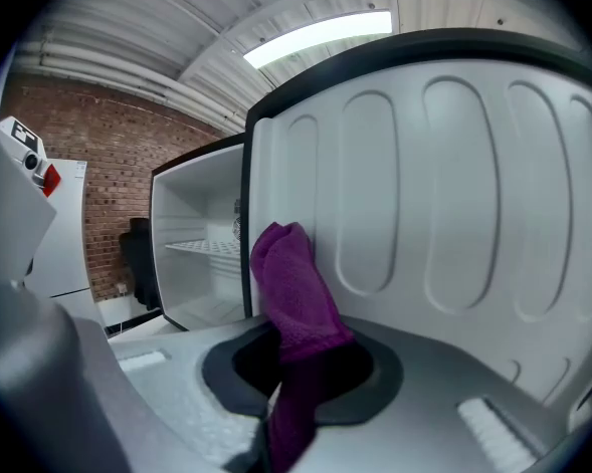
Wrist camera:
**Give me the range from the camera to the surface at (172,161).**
about 28.4cm

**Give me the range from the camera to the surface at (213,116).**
about 151.6cm

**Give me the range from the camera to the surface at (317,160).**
about 10.7cm

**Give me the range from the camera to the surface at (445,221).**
about 5.8cm

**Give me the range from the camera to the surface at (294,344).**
about 7.2cm

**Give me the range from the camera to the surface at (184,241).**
about 42.8cm

